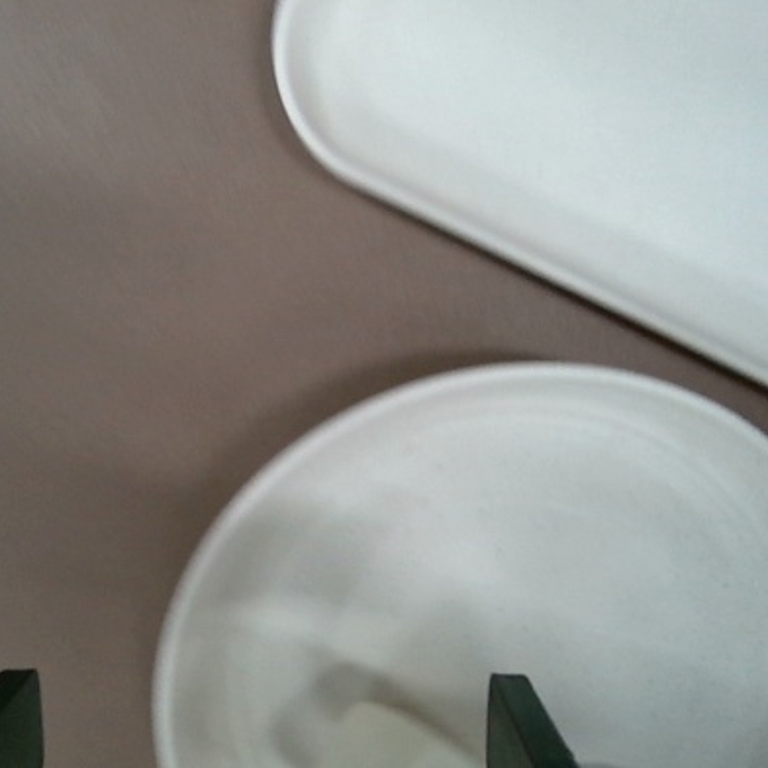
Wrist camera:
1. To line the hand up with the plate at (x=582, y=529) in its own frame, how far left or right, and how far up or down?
8.6 centimeters right / 3.1 centimeters up
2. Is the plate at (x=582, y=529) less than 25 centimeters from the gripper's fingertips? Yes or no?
yes
